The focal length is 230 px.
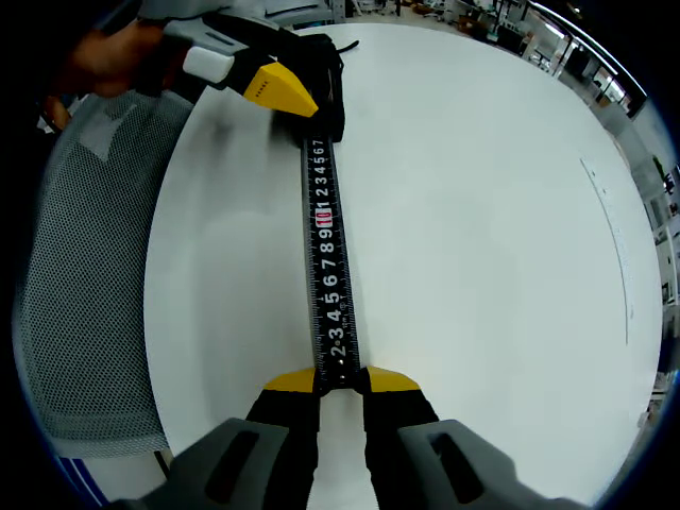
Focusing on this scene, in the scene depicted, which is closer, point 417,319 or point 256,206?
point 417,319

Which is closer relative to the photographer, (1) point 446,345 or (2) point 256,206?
(1) point 446,345

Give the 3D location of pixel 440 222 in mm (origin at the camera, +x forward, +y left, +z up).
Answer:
(147, -68, 29)

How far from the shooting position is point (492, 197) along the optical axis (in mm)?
152

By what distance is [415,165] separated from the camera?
0.16 m

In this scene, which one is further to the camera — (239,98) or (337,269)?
(239,98)

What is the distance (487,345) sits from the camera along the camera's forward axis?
124 mm

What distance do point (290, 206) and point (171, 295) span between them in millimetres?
122

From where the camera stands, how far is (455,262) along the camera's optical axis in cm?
14.0

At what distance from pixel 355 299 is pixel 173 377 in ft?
0.53

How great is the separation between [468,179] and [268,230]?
0.16 metres

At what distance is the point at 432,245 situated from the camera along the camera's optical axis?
0.469ft

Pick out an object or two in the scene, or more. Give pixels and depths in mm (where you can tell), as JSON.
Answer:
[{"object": "grey mesh chair", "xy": [91, 275]}, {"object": "blade", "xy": [326, 244], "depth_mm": 128}]

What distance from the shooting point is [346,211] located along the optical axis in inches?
5.97

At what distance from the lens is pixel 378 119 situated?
175 mm

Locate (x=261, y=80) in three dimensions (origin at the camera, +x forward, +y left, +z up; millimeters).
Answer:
(96, 50, 111)

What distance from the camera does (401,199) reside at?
0.15 metres

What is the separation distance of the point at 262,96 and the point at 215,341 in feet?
0.55
